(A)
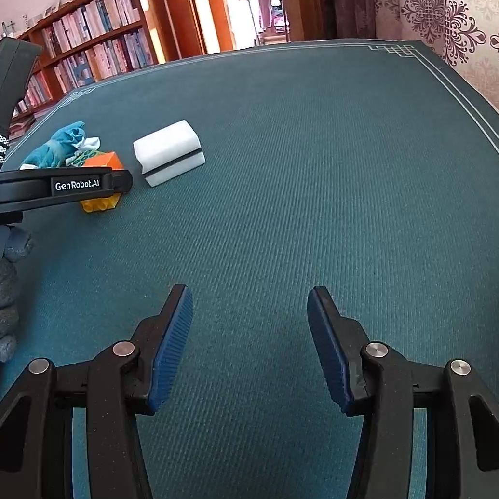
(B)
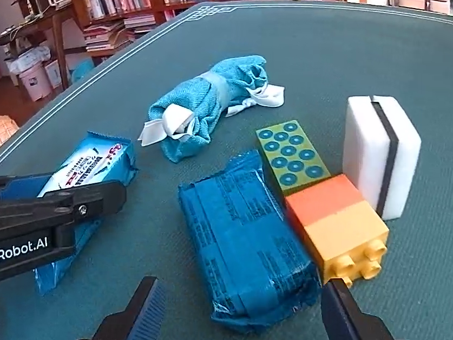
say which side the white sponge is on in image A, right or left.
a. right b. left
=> b.
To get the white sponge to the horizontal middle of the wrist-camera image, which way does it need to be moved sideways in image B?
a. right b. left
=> b.
